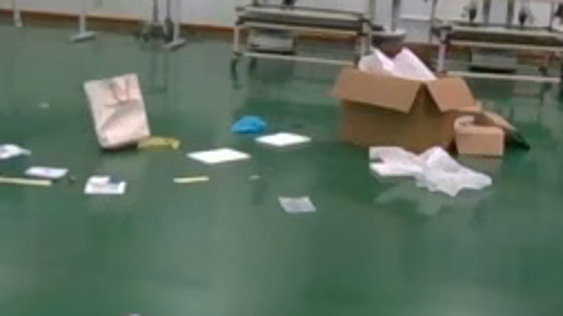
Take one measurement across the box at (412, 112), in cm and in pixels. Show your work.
Actual size: about 59.5 cm
Edge pixels: (342, 105), (454, 117)
Size in pixels = sqrt((454 - 342)^2 + (117 - 105)^2) = 113 px
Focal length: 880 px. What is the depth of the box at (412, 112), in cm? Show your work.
Distance = focal length * actual size / size in pixels = 880 * 59.5 / 113 = 463.4 cm
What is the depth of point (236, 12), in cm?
710.3
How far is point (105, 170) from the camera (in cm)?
402.0
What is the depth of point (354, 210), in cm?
370.4
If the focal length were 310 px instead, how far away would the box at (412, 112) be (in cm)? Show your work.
Distance = focal length * actual size / size in pixels = 310 * 59.5 / 113 = 163.2 cm
